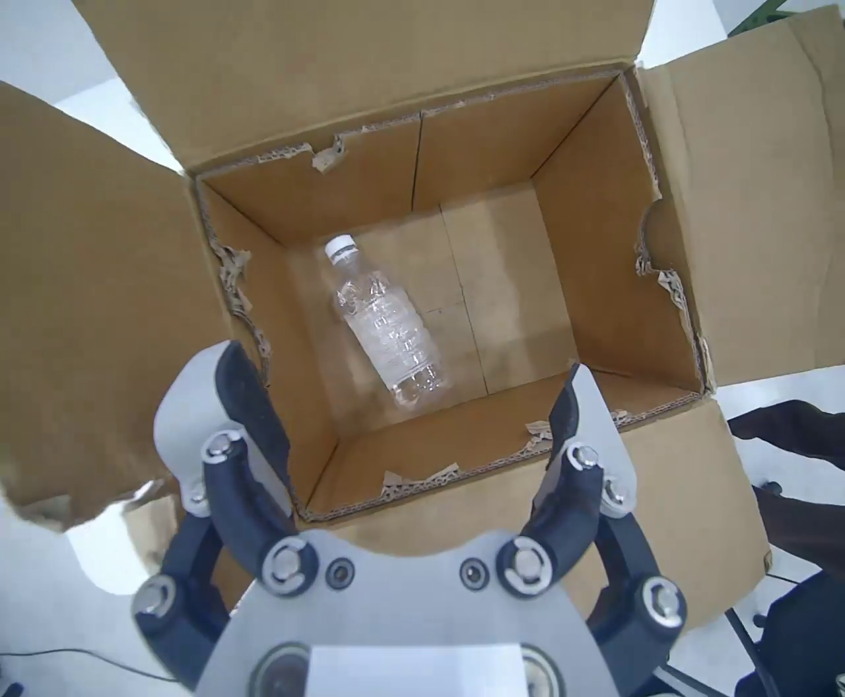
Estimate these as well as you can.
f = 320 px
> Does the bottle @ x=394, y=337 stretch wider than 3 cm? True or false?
True
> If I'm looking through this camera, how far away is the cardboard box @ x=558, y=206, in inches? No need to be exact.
13
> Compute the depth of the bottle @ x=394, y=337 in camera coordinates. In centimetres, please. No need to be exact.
30
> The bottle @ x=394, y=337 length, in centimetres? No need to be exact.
18
